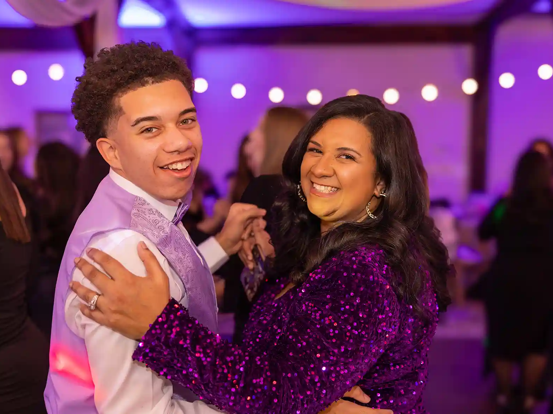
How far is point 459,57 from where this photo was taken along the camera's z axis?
8.35m

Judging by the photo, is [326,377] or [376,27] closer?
[326,377]

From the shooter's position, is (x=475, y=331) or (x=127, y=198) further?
(x=475, y=331)

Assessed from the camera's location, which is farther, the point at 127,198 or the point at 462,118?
the point at 462,118

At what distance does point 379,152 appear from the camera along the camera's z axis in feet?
4.73

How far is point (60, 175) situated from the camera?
3288 mm

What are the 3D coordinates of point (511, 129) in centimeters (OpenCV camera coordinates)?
(323, -106, 819)

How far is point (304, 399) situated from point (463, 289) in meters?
5.89

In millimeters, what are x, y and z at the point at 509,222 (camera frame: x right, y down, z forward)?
(1440, 98, 3690)

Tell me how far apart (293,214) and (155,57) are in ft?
2.36

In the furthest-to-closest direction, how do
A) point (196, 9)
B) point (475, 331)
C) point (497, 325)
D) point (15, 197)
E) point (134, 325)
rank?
1. point (196, 9)
2. point (475, 331)
3. point (497, 325)
4. point (15, 197)
5. point (134, 325)

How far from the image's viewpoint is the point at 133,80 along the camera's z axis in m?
1.22

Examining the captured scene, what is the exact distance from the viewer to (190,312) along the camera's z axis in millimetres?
1312

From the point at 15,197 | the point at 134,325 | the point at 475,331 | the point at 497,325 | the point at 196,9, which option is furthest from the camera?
the point at 196,9

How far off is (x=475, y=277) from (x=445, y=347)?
1.93 meters

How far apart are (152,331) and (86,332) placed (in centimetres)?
13

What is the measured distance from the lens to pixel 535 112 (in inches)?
320

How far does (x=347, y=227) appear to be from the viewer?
142 cm

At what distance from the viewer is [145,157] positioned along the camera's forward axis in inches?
48.4

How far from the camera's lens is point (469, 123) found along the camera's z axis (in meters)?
8.34

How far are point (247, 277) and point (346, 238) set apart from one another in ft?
2.12

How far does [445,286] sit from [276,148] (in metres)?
0.94

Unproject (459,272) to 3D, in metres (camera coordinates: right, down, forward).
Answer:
(2.06, 0.74, 6.71)
